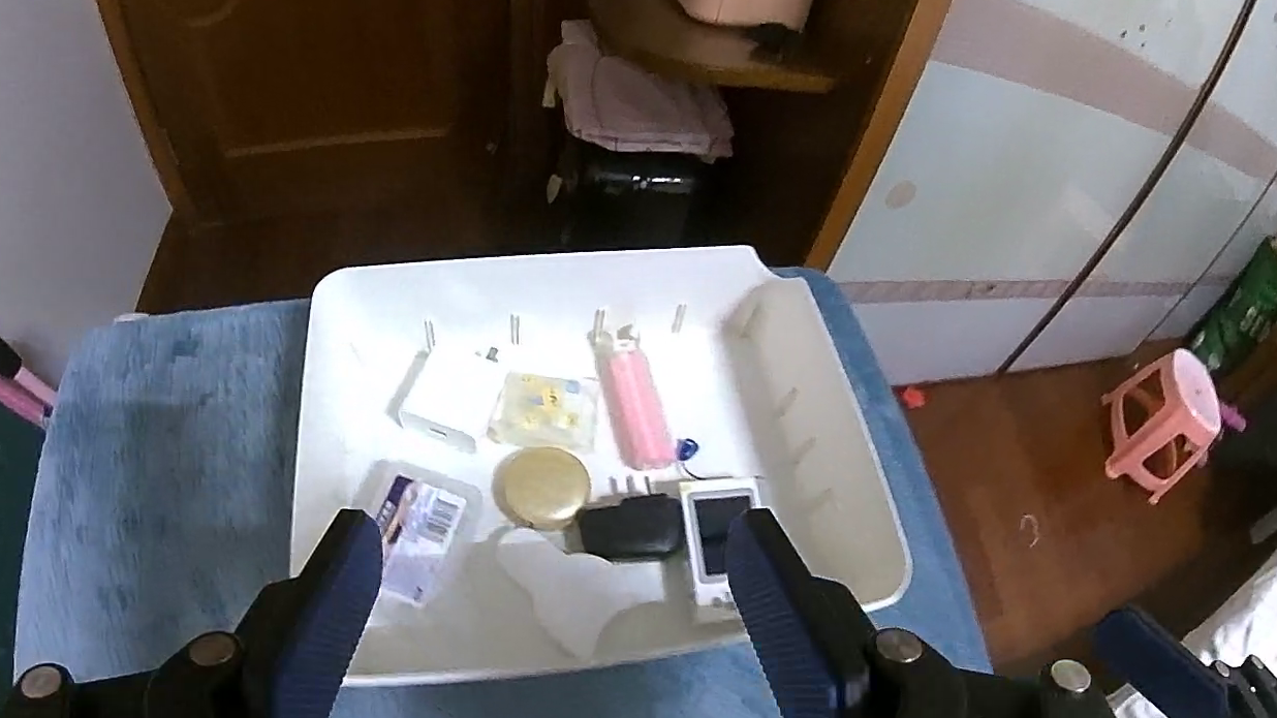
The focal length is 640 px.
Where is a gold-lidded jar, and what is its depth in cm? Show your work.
Location: (540, 485)
Edge pixels: (509, 518), (572, 455)
Apparent span = sqrt((572 - 509)^2 + (518 - 455)^2) = 89 px
Real span ≈ 5.4 cm
Distance from the camera = focal length * real span / apparent span = 640 * 5.4 / 89 = 38.8 cm
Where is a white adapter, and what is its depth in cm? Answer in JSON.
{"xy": [442, 395], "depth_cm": 39.0}
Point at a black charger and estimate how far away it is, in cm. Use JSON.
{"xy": [630, 529], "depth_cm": 35.0}
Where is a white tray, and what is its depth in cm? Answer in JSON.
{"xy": [845, 431], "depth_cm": 33.7}
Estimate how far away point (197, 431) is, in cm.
38.8
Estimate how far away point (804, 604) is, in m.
0.08
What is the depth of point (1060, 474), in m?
1.14
